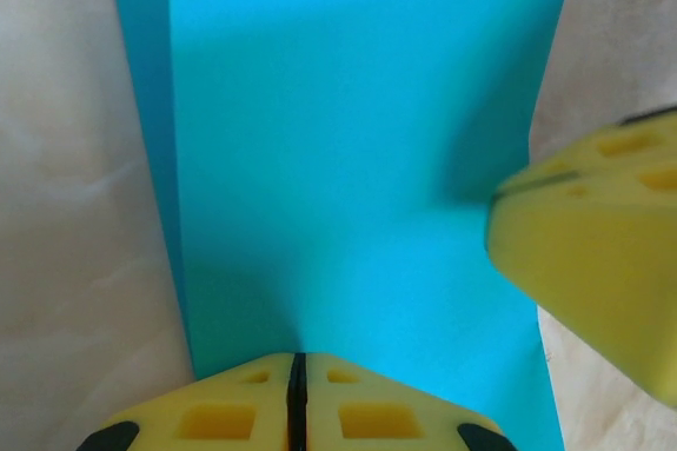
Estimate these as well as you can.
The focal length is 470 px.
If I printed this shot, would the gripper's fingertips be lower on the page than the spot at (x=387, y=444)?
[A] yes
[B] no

[B] no

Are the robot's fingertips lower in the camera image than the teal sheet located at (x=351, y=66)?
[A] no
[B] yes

[B] yes

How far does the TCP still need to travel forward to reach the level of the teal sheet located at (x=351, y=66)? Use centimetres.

2.3 cm

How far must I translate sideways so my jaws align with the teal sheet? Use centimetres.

1.0 cm to the right

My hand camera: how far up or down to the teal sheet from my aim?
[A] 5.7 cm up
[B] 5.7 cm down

[A] 5.7 cm up

